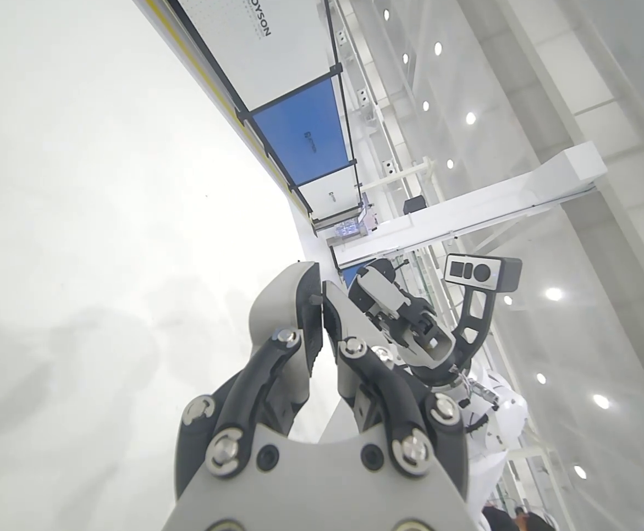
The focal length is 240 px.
- closer one (the surface at (451,44), the surface at (209,518)): surface at (209,518)
- the surface at (528,470) camera distance (inches): 155.0
- farther from viewpoint the surface at (92,86) vs the surface at (375,62): surface at (375,62)
- measured depth of the surface at (34,31) (inches): 6.1
